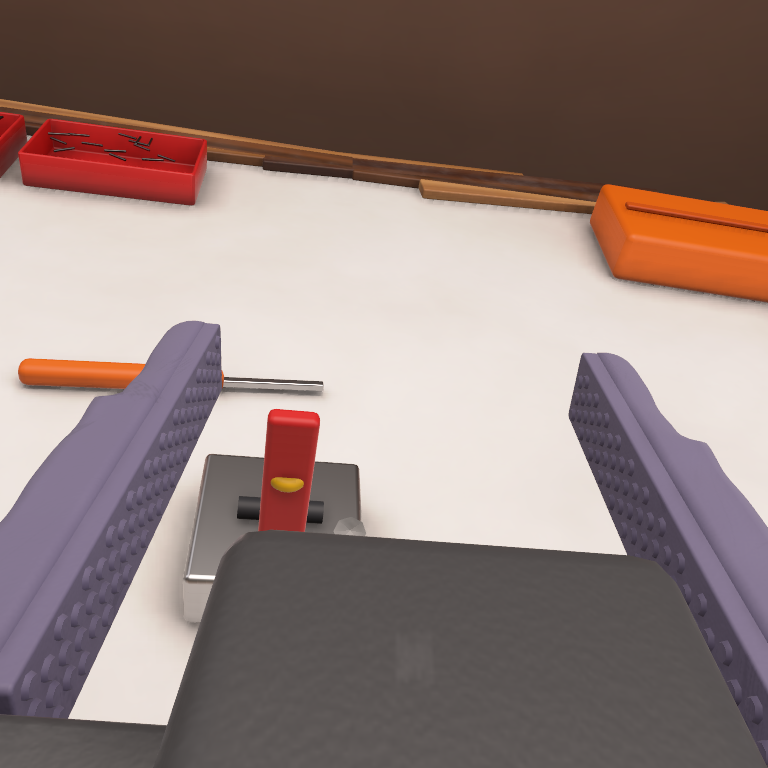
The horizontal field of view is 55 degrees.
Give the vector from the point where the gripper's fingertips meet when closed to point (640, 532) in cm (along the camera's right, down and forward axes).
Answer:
(4.0, 2.8, -4.6)

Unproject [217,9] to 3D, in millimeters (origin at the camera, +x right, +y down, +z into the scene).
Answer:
(-277, -624, 1220)

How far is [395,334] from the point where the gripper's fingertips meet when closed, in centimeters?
65.5

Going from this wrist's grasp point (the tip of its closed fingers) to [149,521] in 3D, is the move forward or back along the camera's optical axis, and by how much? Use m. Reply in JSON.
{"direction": "back", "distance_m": 0.049}

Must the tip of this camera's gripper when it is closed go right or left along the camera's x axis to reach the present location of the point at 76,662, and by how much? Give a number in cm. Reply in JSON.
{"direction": "left", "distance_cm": 4.2}

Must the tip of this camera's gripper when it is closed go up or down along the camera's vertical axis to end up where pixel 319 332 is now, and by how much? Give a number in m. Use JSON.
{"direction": "up", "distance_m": 0.053}

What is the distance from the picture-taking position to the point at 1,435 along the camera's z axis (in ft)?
2.00

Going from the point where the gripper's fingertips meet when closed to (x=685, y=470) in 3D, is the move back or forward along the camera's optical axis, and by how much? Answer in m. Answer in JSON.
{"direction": "back", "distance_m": 0.047}

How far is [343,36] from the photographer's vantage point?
1257 mm

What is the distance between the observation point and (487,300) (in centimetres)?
91.4

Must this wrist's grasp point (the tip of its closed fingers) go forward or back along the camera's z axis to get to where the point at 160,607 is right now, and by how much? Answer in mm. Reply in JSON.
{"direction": "forward", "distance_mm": 340}

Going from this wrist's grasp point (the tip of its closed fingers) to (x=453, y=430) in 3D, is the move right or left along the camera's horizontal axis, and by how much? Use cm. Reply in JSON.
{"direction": "right", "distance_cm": 6.4}

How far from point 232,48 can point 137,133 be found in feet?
1.05

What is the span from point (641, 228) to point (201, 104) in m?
0.80

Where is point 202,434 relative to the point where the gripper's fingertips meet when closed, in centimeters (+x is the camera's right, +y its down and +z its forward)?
(-16.4, 4.8, 48.0)

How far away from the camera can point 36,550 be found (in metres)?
0.09

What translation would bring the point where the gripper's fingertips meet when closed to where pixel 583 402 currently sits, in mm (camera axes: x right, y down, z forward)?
(40, 7, -9)

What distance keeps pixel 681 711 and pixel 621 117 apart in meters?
1.49

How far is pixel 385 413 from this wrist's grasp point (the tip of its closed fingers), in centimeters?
54.3

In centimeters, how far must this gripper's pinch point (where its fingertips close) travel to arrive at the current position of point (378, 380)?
58.2
